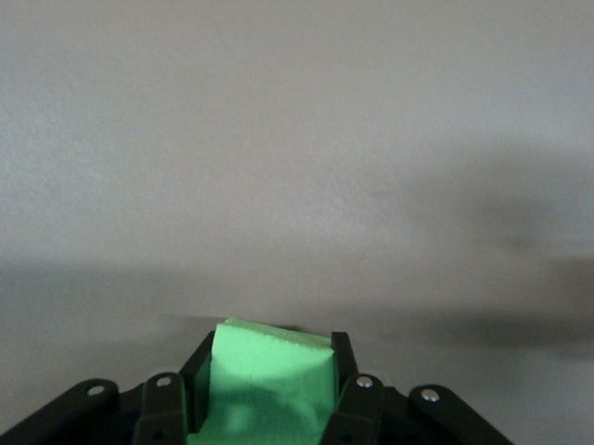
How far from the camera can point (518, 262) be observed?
21.3 centimetres

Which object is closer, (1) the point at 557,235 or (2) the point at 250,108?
(2) the point at 250,108

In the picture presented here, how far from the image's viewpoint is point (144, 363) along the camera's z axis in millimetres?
181

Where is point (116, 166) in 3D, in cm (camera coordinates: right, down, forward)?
(-9.5, -3.1, 18.5)

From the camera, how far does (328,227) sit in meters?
0.199

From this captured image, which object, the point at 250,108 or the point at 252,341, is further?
the point at 250,108

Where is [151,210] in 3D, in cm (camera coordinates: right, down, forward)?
(-7.7, -0.8, 18.6)

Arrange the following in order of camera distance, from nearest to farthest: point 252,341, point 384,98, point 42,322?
point 252,341, point 42,322, point 384,98

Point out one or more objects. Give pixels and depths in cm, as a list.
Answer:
- green block (269, 386): 13.0 cm

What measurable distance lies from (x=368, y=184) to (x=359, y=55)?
2.97 inches

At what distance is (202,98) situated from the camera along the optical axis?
0.634ft

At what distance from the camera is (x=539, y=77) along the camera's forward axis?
222mm

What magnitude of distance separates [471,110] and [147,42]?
0.620 ft

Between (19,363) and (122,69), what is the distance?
157 mm

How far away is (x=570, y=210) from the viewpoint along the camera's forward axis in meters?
0.220

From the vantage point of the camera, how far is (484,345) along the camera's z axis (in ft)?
0.681

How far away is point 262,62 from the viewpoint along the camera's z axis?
199 mm

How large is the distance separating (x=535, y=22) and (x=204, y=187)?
228mm
